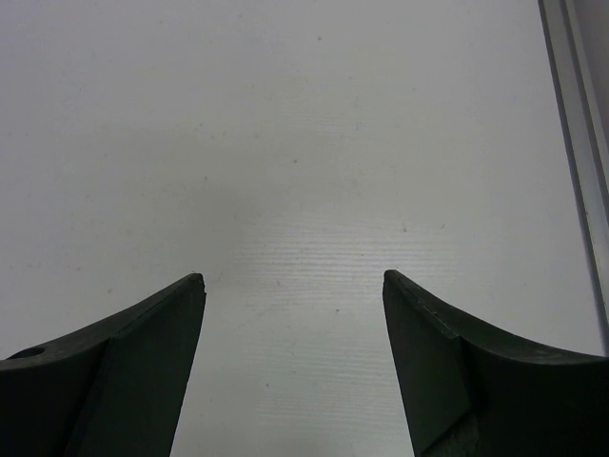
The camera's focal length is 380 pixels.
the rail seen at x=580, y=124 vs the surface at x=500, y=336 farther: The rail seen at x=580, y=124
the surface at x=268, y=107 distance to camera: 386 mm
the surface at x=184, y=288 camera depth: 125 mm
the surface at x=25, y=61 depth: 385 mm
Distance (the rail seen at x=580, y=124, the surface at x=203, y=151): 409 mm
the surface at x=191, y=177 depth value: 359 mm
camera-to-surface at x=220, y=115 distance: 380 mm
